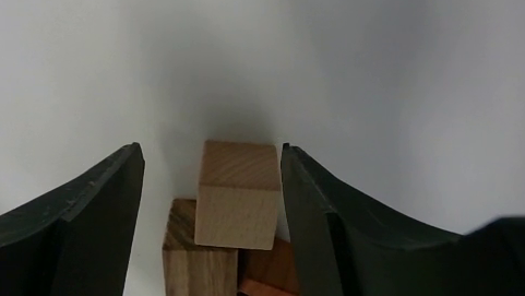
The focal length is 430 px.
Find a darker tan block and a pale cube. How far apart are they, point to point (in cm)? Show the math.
Darker tan block: pixel (200, 292), depth ~ 17.3 cm
Pale cube: pixel (239, 193), depth ~ 15.1 cm
Gap across the image ~ 4.7 cm
Depth gap = 17.3 - 15.1 = 2.2 cm
Total distance = sqrt(gap across the image**2 + depth gap**2) = sqrt(4.7**2 + 2.2**2) = 5.2 cm
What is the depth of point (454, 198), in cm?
18.5
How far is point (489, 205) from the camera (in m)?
0.187
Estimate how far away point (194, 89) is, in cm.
16.6
